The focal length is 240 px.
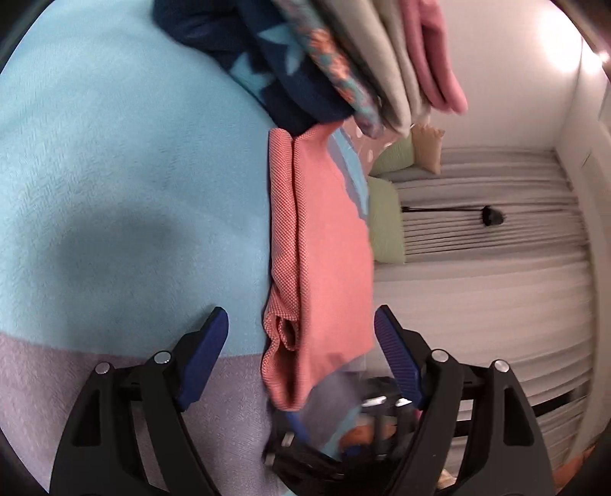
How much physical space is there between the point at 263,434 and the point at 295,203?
20.4cm

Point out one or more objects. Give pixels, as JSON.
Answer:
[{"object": "lavender band", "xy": [76, 366]}]

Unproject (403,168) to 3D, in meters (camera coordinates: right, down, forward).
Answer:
(0.738, -0.584, 1.555)

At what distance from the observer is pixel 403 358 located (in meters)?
0.076

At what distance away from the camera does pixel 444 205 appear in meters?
1.467

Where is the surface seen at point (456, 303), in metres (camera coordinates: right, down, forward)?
(0.973, 0.351, 1.238)

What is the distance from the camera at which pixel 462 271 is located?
1.273 metres

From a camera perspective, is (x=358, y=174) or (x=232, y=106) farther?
(x=358, y=174)

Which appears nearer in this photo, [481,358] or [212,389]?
[212,389]

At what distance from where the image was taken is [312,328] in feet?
0.597

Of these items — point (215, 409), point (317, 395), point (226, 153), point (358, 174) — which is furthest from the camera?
point (358, 174)

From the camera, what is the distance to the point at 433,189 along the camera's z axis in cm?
153.2

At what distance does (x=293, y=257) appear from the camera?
0.622 feet

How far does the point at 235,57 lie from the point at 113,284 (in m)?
0.188

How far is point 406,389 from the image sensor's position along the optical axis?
6.8 cm

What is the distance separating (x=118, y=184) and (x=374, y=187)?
150.1 cm

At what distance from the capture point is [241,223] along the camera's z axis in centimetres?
16.5

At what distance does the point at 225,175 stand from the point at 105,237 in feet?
0.308
